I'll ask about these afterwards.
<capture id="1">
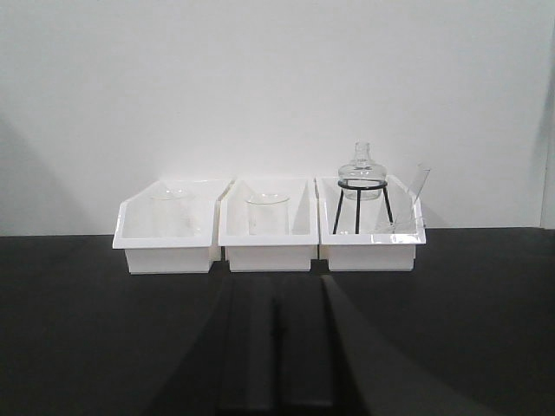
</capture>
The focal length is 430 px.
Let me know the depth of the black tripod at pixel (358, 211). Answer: 26.6 inches
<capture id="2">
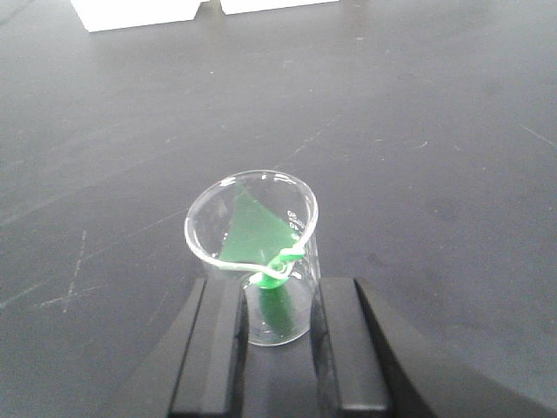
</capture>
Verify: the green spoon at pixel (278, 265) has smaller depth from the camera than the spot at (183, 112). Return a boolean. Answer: true
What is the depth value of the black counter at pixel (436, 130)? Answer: 11.0 inches
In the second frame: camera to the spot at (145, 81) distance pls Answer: 15.4 inches
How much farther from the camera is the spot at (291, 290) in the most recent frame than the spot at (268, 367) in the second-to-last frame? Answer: 4.6 inches
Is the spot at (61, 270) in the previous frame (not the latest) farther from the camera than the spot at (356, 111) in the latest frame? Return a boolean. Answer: true
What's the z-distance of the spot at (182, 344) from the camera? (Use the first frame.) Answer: 19.5 inches
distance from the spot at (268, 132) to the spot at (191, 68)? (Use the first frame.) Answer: 7.4 inches
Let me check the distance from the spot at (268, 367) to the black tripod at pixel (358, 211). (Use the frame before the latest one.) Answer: 24.0 inches
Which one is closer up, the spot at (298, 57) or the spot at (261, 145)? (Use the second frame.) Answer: the spot at (261, 145)
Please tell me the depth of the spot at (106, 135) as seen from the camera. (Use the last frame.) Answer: 13.1 inches
